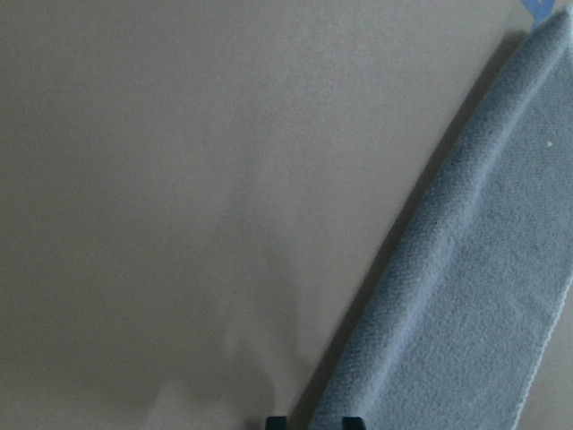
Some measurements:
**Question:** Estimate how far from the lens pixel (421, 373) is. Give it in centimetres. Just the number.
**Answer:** 19.0

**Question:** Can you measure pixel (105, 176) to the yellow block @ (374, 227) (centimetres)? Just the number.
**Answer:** no yellow block visible

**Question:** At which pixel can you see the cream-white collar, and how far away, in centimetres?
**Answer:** can't see any cream-white collar

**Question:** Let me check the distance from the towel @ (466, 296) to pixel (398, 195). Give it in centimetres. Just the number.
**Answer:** 6.3

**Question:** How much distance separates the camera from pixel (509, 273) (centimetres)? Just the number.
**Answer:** 21.8

